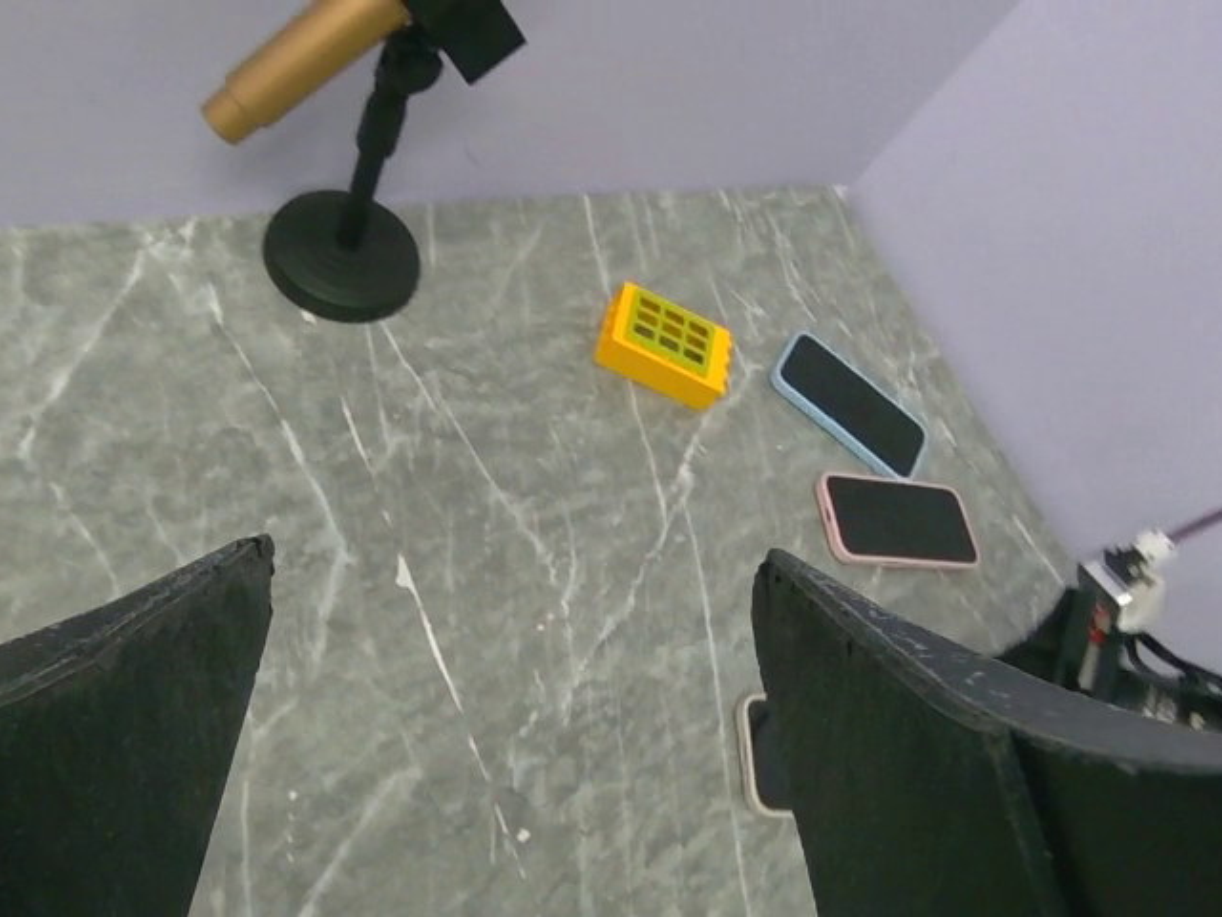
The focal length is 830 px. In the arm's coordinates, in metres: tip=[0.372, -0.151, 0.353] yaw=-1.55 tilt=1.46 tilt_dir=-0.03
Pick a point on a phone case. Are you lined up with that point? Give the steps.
Phone case: at (745, 744)
Spot straight below the gripper: (284, 828)
Gap right in the picture ≈ 0.278 m
Gap up in the picture ≈ 0.067 m
Picture right, in the arm's axes = (cos(yaw), sin(yaw)) = (cos(-1.55), sin(-1.55)) = (0.021, -1.000)
Picture up, in the arm's axes = (-sin(yaw), cos(yaw)) = (1.000, 0.021)
Move = gap right * picture right + gap up * picture up = 0.278 * (0.021, -1.000) + 0.067 * (1.000, 0.021) = (0.073, -0.277) m
New position = tip + move = (0.372, -0.151) + (0.073, -0.277) = (0.445, -0.428) m
Length of the move = sqrt(0.073^2 + (-0.277)^2) = 0.286 m
Lined up (within 0.02 m)? 0.286 >= 0.02, so no
